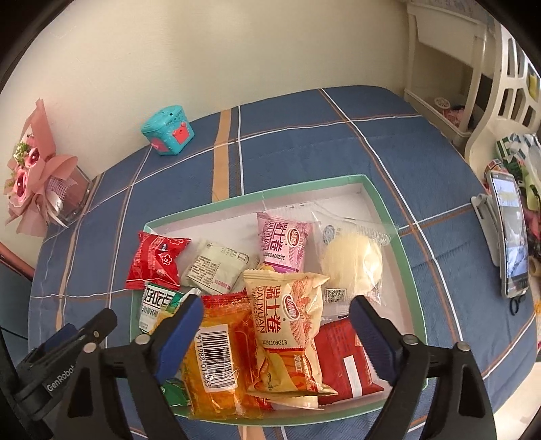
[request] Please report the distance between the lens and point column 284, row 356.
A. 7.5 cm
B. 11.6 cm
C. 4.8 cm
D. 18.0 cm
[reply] B
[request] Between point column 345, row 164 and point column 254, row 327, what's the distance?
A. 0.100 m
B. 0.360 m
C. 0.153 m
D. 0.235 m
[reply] D
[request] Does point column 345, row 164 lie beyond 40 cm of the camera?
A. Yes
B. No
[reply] B
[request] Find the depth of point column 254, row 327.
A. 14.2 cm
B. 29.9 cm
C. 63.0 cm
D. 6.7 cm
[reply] A
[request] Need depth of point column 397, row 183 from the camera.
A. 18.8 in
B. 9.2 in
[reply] B
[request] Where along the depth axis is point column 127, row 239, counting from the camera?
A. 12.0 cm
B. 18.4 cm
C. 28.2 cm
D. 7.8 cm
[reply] C
